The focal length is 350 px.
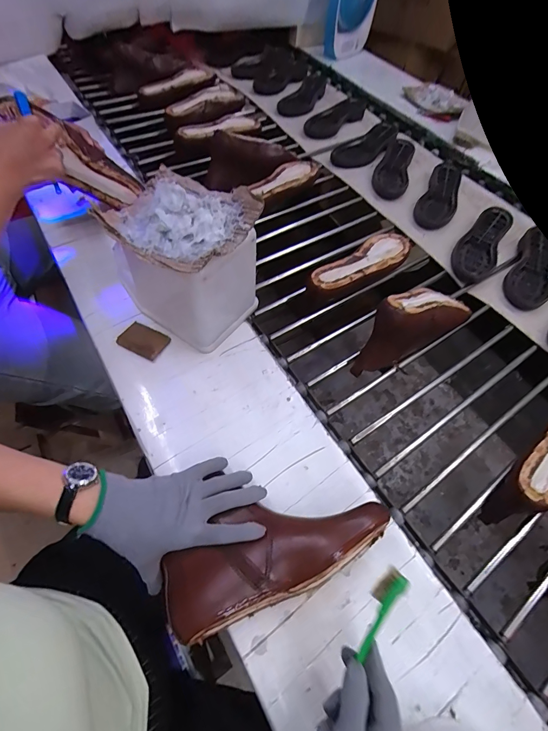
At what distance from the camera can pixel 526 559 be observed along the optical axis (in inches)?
23.61

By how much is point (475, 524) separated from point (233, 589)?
0.51 metres

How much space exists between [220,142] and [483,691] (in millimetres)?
1034

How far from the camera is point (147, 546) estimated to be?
0.36 meters

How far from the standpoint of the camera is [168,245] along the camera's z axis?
43.8 cm

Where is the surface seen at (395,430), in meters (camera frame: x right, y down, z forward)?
(0.254, 0.136, 0.743)

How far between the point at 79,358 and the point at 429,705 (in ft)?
2.31

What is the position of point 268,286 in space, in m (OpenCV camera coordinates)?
(-0.011, -0.161, 0.724)

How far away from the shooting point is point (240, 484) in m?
0.42

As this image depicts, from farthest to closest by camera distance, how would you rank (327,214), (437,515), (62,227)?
1. (327,214)
2. (62,227)
3. (437,515)

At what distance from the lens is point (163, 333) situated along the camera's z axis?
0.58 metres

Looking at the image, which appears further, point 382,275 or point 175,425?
point 382,275

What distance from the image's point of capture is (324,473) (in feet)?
1.59

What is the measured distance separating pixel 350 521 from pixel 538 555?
444 millimetres

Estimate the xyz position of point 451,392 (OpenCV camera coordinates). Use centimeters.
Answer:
(40.5, 6.1, 81.0)

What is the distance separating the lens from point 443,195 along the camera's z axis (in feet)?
3.00

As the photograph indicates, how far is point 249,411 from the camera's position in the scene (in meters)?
0.52

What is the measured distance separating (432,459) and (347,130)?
1.00 meters

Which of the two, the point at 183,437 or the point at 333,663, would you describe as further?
the point at 183,437

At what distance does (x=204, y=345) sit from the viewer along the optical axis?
564 mm

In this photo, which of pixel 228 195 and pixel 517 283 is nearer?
pixel 228 195

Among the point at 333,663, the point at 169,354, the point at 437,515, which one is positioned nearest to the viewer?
the point at 333,663

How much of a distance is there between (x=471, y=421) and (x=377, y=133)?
878mm
